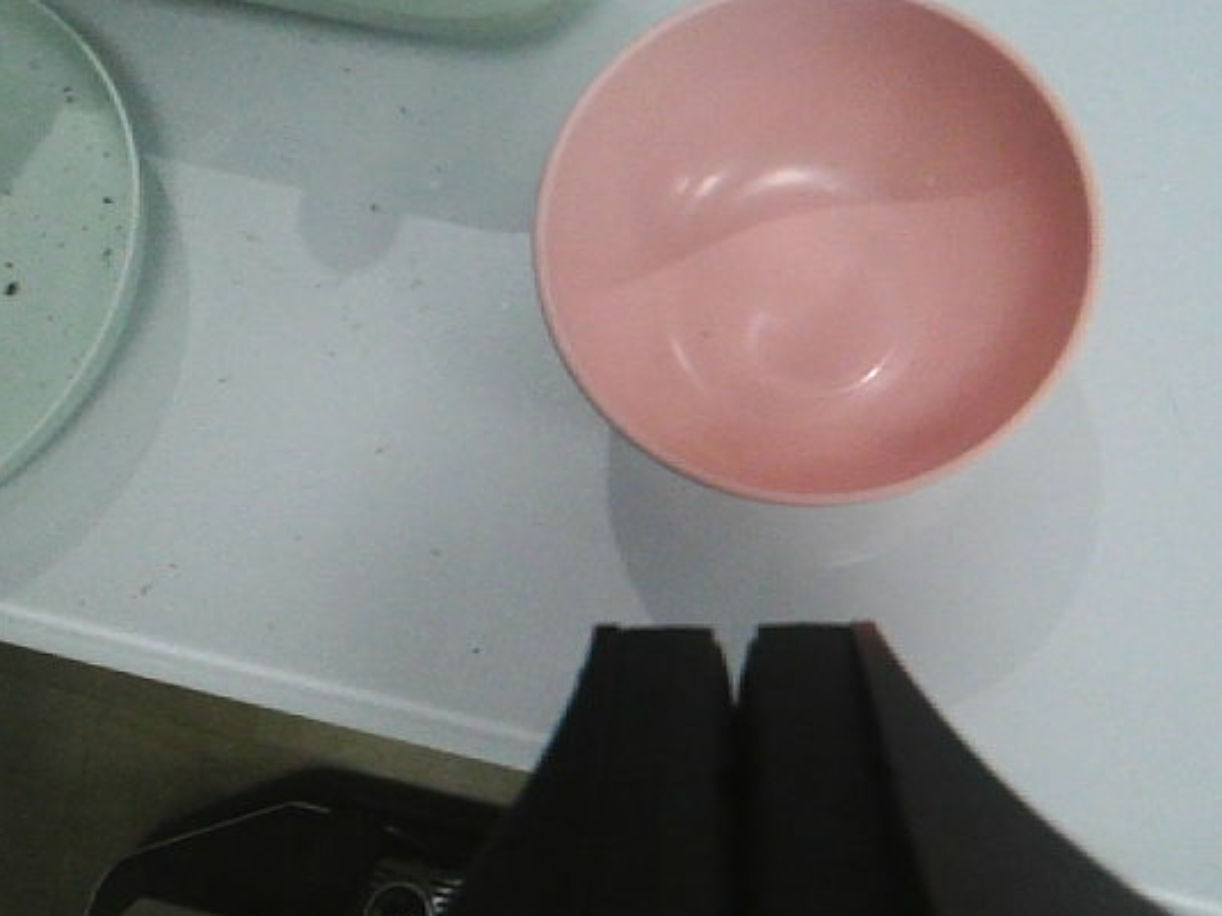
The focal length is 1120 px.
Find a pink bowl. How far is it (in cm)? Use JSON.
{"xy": [816, 229], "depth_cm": 31.9}
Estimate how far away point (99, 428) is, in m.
0.326
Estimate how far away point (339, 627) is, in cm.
30.9
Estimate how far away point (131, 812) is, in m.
1.004
